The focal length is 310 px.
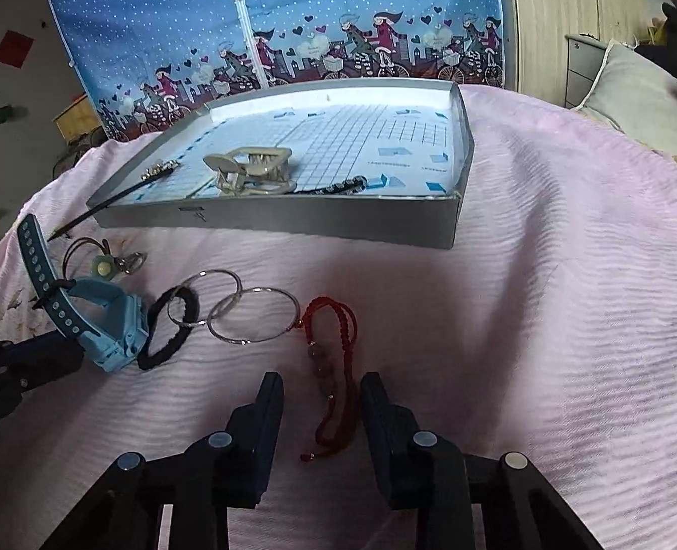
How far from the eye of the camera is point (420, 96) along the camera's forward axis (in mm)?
297

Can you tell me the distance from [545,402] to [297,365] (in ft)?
0.33

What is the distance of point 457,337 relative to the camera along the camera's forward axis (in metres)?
0.12

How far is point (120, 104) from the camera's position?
2.719 feet

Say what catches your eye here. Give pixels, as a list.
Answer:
- red bracelet (334, 356)

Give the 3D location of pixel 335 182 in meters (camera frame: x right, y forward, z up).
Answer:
(-0.002, 0.212, 0.065)

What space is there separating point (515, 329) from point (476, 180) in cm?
12.4

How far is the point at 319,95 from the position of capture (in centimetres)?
33.8

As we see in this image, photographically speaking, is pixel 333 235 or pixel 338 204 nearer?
pixel 338 204

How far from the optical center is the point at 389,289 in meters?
0.15

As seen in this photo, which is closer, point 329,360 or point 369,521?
point 369,521

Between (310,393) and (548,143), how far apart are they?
0.892 ft

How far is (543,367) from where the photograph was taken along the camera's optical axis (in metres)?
0.10

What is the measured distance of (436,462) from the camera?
6.2 centimetres

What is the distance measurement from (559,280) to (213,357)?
166 mm

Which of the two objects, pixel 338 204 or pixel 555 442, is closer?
pixel 555 442

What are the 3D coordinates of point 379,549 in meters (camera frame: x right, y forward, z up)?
(0.014, 0.065, -0.082)

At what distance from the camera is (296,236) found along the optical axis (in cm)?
18.2
